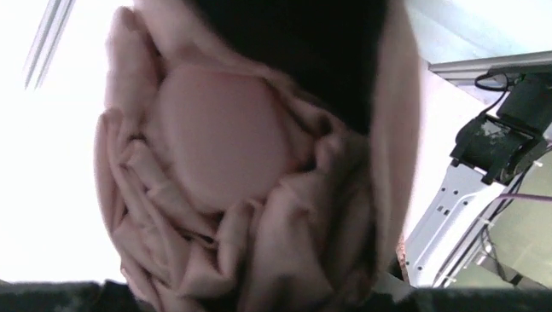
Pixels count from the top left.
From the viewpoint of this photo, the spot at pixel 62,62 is 795 millimeters away.
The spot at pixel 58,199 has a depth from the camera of 832 millimeters.
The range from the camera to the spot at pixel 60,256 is 849 millimeters.
